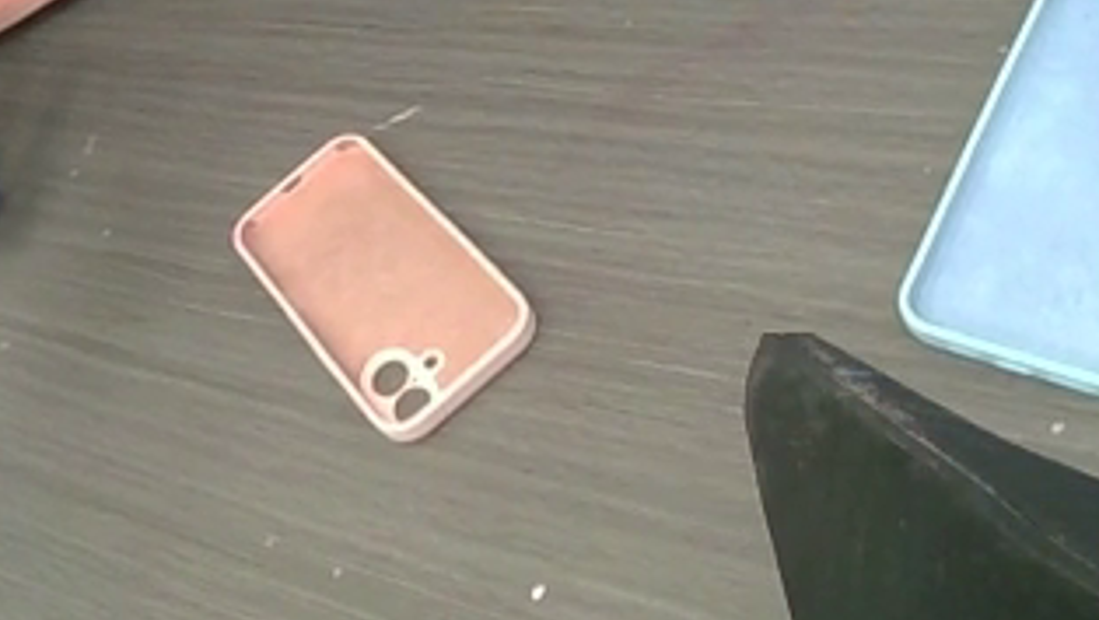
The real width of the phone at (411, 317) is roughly 3 inches.
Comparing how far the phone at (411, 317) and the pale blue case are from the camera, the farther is the phone.
